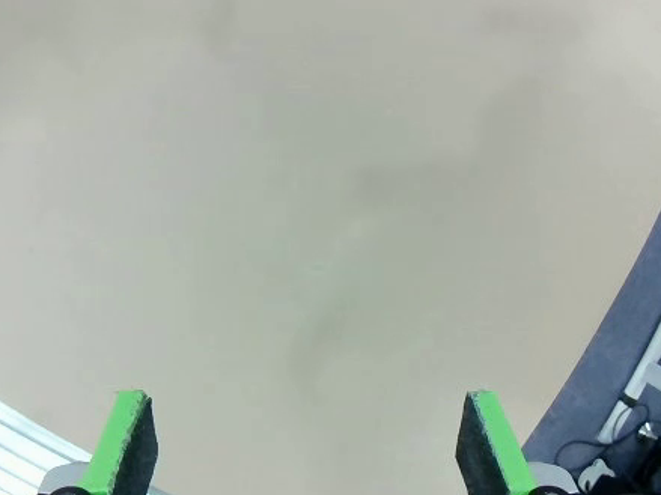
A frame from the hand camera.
Input: Tell me how far into the scene pixel 466,24 sits, measured from the camera. Answer in centimetres.
Output: approximately 34.8cm
Input: closest to cam between pixel 496,434 and pixel 517,110?
Output: pixel 496,434
Input: How far does pixel 18,255 lie from the point of view of this shot? Answer in centimetres.
Output: approximately 33.6cm
Input: So how far is pixel 60,262 from pixel 354,270? Answer in centimetres.
Output: approximately 20.0cm
Input: Checking: how far is pixel 612,26 from my camera right now? Answer in centimetres.
Output: approximately 35.9cm
Input: How far from the camera would you say pixel 60,262 is? Answer in centimetres.
Output: approximately 34.0cm
Input: From this vantage point, how far off is pixel 354,270? Answer in centimetres.
Output: approximately 36.2cm
